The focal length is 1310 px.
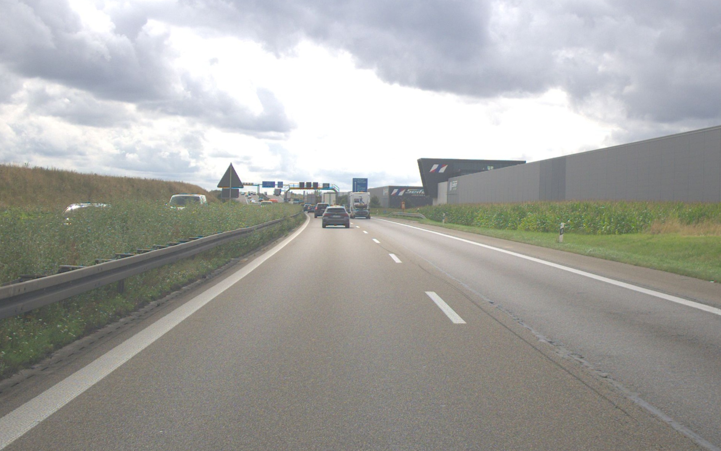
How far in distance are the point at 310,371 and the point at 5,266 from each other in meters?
3.12

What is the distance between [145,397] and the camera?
10.3 meters

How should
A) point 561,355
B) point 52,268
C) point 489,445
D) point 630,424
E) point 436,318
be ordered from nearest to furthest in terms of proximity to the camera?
point 489,445 → point 630,424 → point 561,355 → point 52,268 → point 436,318

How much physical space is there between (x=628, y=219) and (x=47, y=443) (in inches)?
2217

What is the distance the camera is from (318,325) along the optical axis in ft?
54.2

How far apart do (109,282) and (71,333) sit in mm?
2396

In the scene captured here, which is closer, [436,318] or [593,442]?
[593,442]

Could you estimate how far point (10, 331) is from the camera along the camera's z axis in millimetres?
12163

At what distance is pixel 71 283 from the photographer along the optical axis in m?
14.0

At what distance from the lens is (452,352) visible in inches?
535

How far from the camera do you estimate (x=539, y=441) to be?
8489 millimetres

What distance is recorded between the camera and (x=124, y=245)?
66.7ft

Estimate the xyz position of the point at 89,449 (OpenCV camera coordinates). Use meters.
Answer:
(-1.71, 1.40, 8.24)

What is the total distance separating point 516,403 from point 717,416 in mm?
1523

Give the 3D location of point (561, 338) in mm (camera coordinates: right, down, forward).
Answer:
(2317, 1291, 15036)

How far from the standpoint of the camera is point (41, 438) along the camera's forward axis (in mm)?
8524

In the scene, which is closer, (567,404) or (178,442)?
(178,442)

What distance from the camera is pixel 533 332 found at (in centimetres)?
1573

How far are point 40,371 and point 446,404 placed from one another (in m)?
4.11

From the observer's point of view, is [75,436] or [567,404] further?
[567,404]

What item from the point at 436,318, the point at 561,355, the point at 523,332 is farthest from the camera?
the point at 436,318

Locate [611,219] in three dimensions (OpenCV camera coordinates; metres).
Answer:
(12.09, -0.28, 63.12)

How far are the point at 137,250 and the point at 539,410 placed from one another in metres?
12.1
